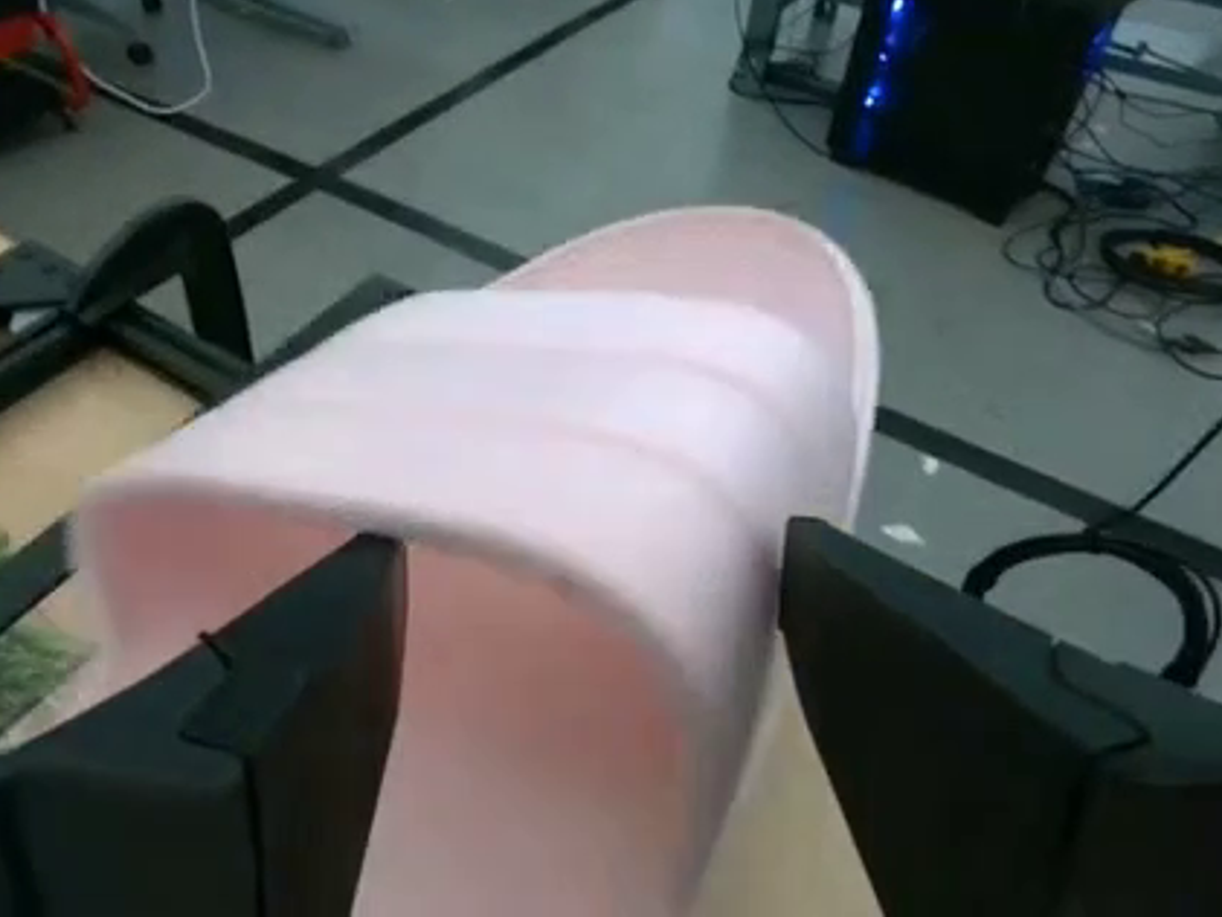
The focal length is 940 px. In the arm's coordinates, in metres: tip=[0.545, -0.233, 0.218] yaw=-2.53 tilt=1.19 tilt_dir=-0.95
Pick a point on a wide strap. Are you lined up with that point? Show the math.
Wide strap: at (526, 457)
Where the gripper would land if lowered straight down: (591, 558)
Offset right in the image ≈ -0.007 m
Offset up in the image ≈ 0.005 m
Image right, in the arm's axes = (cos(yaw), sin(yaw)) = (cos(-2.53), sin(-2.53)) = (-0.819, -0.574)
Image up, in the arm's axes = (-sin(yaw), cos(yaw)) = (0.574, -0.819)
Move = offset right * image right + offset up * image up = -0.007 * (-0.819, -0.574) + 0.005 * (0.574, -0.819) = (0.009, 0.000) m
Goal = tip + move = (0.545, -0.233) + (0.009, 0.000) = (0.554, -0.233) m
Length of the move = sqrt(0.009^2 + 0.000^2) = 0.009 m
Lined up (within 0.02 m)? 0.009 < 0.02, so yes
